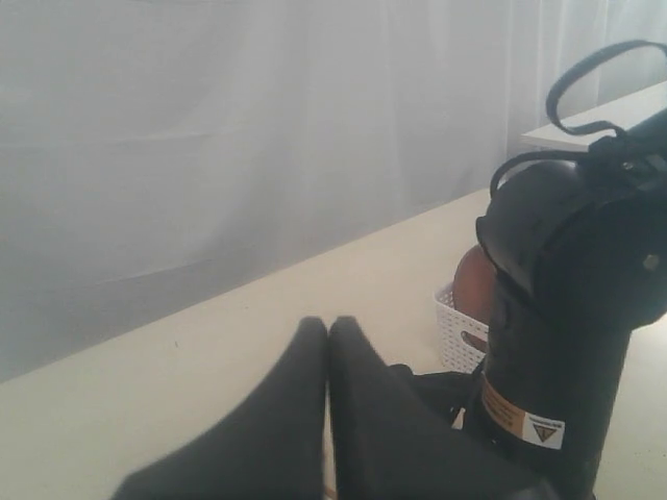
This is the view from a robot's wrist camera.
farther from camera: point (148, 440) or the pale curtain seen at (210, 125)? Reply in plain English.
The farther one is the pale curtain seen at (210, 125).
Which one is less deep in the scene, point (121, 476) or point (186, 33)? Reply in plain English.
Should be point (121, 476).
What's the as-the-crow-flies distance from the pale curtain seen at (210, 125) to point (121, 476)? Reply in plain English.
Around 0.644m.
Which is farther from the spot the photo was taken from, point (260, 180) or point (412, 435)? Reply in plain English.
Point (260, 180) is further.
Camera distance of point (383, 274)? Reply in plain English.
It's about 0.776m away.
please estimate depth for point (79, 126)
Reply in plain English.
0.851m.
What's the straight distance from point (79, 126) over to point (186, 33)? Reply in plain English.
Roughly 0.238m.
